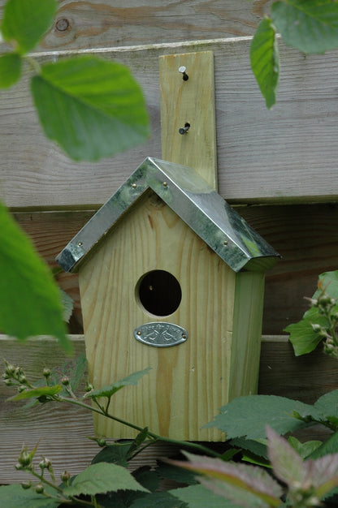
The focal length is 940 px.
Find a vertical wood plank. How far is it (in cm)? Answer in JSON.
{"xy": [188, 111], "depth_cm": 73.2}
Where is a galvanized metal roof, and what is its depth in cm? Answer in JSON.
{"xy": [186, 208], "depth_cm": 65.2}
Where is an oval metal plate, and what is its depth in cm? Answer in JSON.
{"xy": [160, 334], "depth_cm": 67.5}
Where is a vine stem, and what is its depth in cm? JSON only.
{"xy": [140, 429], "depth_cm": 64.5}
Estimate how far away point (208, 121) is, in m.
0.73
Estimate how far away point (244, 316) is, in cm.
68.3
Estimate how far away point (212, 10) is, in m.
0.83
